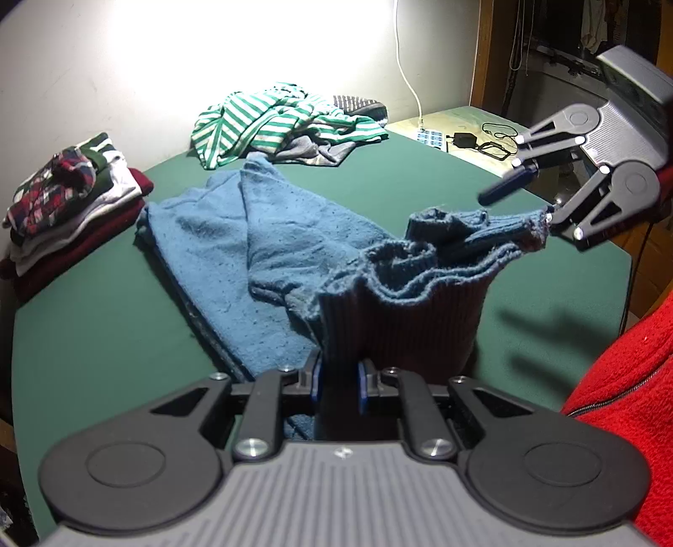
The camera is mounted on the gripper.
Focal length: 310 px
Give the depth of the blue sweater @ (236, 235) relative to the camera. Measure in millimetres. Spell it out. Three hundred eighteen millimetres
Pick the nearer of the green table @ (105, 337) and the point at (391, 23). The green table @ (105, 337)
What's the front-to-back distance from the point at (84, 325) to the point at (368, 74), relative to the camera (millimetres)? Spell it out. Five hundred forty-two millimetres
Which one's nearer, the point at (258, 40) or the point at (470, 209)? The point at (470, 209)
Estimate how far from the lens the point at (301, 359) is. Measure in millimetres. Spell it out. Two hundred thirty-one millimetres
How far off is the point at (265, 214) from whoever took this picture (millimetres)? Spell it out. Three hundred twenty-six millimetres
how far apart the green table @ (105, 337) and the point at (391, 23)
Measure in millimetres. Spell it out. One thousand sixty-eight millimetres
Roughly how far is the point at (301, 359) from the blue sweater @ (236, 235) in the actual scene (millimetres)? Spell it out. One hundred sixty-one millimetres
